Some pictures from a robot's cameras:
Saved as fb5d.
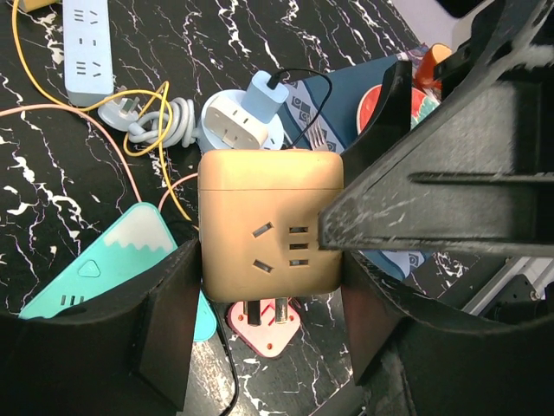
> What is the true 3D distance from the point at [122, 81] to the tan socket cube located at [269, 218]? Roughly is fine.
347 millimetres.
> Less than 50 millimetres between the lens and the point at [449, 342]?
No.
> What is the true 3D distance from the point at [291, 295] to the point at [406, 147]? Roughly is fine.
69 millimetres.
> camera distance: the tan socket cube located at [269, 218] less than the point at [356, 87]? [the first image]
Yes.
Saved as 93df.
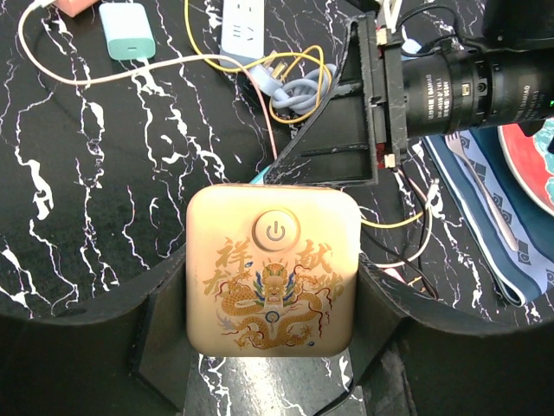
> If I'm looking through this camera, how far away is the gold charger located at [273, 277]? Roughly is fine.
106 millimetres.
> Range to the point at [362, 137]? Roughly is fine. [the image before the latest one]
195 millimetres.
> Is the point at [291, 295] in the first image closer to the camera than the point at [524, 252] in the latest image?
Yes.
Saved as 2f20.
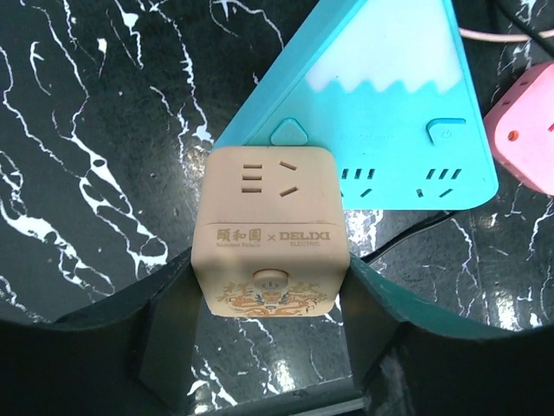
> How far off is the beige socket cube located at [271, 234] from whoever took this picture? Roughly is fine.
118 millimetres.
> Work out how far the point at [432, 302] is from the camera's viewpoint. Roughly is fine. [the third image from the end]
88 millimetres.
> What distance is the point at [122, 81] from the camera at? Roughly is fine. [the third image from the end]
384 millimetres.
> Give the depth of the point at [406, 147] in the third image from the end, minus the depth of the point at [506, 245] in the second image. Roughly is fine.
-286 millimetres.
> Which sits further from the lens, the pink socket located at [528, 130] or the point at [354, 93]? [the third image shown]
The pink socket located at [528, 130].
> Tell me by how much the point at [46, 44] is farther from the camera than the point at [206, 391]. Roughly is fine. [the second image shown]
52 millimetres.
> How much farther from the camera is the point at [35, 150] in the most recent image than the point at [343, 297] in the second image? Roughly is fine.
93 millimetres.
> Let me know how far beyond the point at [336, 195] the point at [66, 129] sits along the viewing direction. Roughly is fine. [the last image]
66 millimetres.
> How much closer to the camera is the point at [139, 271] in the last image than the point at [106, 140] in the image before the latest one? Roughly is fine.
77 millimetres.
